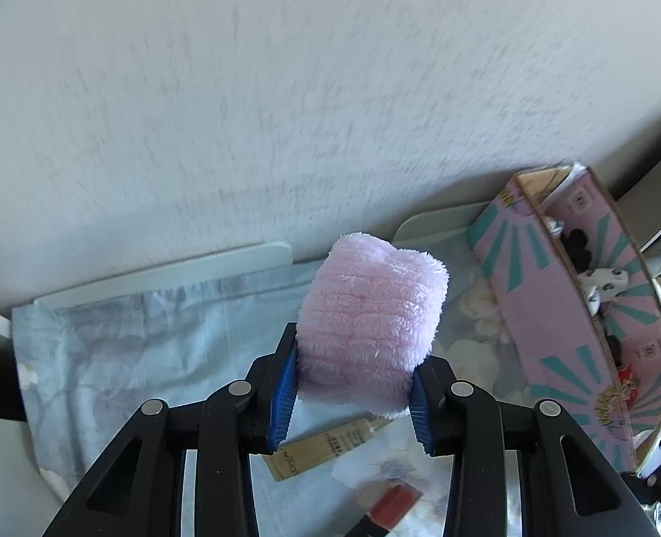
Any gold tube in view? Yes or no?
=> yes
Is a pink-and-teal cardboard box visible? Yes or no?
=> yes
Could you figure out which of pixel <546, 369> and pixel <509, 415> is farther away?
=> pixel <546, 369>
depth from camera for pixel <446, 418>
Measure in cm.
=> 6.9
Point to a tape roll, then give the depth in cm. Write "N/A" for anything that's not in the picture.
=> N/A
